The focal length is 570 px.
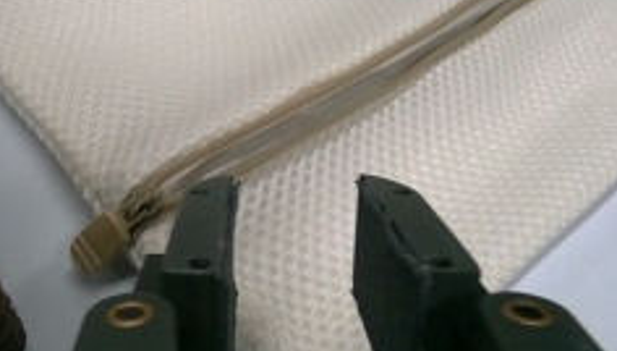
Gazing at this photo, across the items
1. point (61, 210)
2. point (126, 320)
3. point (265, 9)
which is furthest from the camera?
point (265, 9)

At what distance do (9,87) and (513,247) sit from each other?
0.512 ft

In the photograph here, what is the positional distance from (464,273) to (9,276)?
0.11 m

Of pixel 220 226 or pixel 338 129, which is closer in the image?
pixel 220 226

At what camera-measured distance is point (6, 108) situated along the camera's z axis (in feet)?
0.53

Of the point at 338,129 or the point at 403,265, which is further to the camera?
the point at 338,129

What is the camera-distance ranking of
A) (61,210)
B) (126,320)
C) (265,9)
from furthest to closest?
1. (265,9)
2. (61,210)
3. (126,320)

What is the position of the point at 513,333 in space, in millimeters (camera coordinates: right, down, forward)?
(23, 18, 67)

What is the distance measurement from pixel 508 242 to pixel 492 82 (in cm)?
6.2

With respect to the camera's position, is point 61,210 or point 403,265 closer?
point 403,265

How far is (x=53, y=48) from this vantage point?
0.581ft

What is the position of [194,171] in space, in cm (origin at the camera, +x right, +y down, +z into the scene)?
(-3.1, -0.1, 15.4)

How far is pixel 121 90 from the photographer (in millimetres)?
172

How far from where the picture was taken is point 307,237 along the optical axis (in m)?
0.14

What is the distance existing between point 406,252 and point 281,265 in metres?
0.06

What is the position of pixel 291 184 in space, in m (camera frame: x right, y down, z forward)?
(-0.005, 0.003, 0.159)

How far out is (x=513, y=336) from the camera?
0.218 ft

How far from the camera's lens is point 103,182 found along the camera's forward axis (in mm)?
149

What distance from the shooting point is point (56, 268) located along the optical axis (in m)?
0.14

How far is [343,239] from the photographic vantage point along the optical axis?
14.6 centimetres

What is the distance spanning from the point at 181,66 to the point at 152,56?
0.036ft

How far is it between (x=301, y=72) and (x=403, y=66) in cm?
3.6

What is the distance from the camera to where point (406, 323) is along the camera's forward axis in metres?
0.08
